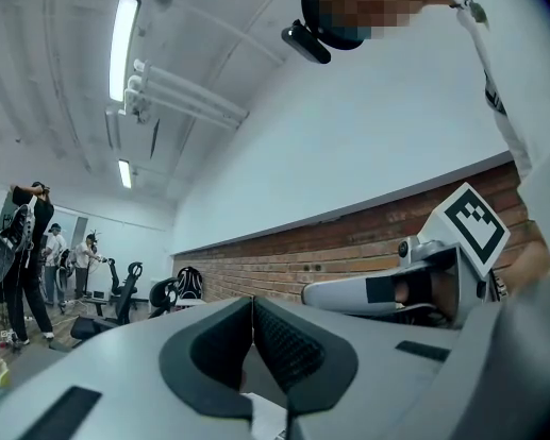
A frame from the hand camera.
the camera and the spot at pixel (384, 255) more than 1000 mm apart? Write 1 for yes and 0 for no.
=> 0
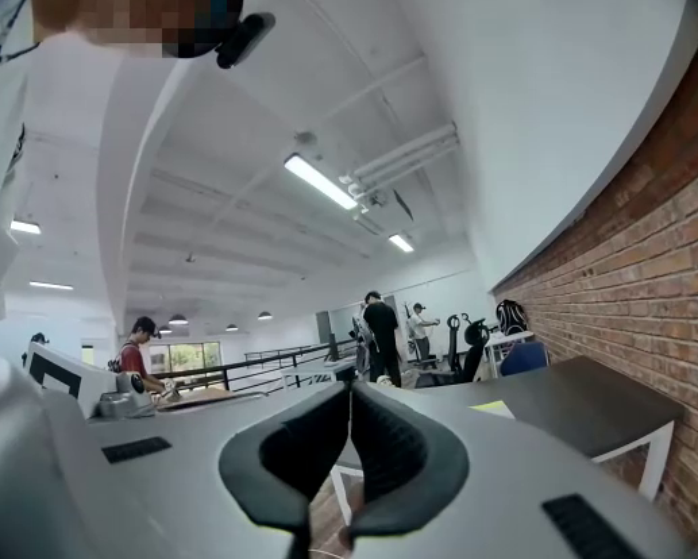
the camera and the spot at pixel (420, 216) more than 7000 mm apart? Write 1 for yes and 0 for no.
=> 0
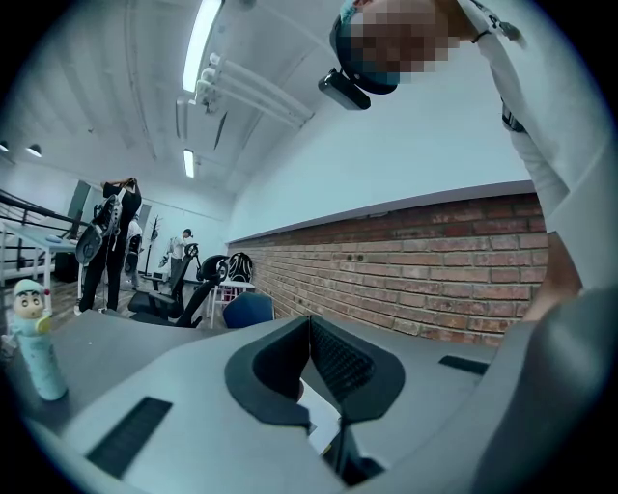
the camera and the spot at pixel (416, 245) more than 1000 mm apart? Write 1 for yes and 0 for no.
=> 0
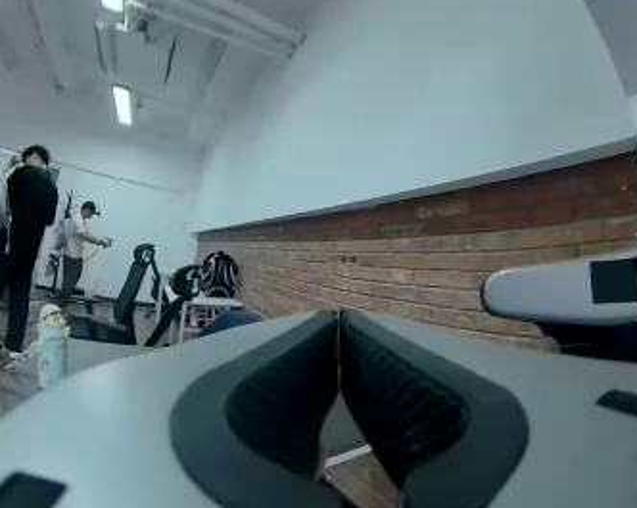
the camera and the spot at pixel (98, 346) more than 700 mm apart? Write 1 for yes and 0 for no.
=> 1
